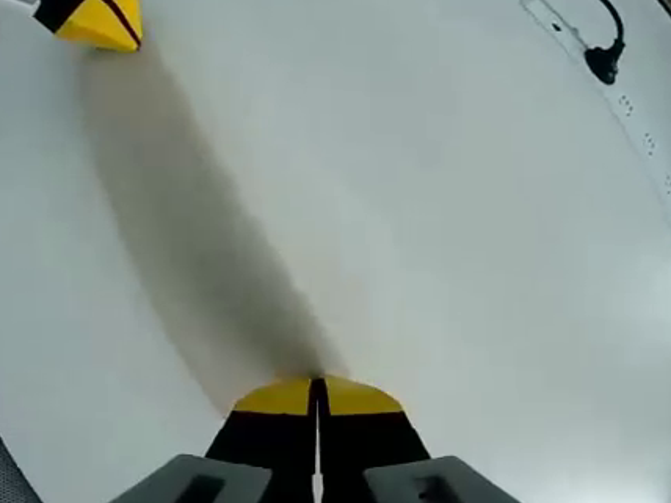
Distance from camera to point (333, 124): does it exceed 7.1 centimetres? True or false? true
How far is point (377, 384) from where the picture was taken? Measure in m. Roughly 0.154 metres from the viewpoint.
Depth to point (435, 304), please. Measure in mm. Roughly 161 millimetres from the viewpoint.
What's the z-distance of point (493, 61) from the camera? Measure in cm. It's about 18.3 centimetres away.
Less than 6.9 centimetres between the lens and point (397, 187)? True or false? false
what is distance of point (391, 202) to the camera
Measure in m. I'd estimate 0.165 metres.
